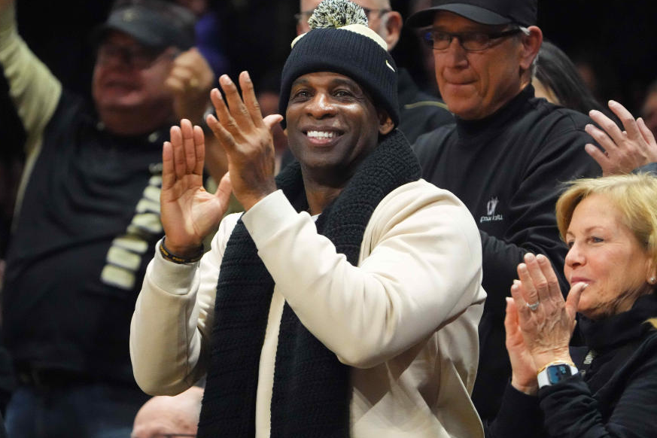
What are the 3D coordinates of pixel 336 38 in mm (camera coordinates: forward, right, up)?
(6030, 18, 400)

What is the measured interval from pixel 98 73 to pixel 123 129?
0.29m

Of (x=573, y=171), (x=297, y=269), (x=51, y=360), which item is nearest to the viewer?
(x=297, y=269)

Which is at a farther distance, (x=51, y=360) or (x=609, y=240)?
(x=51, y=360)

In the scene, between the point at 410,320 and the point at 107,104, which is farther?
the point at 107,104

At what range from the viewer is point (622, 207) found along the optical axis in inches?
238

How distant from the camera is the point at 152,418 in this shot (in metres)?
8.04

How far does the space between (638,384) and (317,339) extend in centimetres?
67

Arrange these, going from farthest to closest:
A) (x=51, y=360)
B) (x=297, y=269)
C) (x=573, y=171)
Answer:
(x=51, y=360)
(x=573, y=171)
(x=297, y=269)

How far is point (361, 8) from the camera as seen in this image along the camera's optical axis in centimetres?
644

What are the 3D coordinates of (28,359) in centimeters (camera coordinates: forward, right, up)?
(939, -103, -48)

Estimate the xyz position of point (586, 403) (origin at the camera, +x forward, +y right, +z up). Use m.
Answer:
(5.54, 0.52, -0.37)

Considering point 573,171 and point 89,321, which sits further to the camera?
point 89,321

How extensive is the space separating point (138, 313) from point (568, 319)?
0.94 m

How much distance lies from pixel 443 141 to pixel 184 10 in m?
2.92

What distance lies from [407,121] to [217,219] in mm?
2768

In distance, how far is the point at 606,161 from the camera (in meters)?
6.87

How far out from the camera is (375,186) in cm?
583

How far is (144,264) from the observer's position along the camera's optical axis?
949 centimetres

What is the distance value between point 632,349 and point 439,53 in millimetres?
2009

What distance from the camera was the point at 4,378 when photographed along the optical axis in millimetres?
8128

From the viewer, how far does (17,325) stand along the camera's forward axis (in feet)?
31.3

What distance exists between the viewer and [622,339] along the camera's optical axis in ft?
19.1
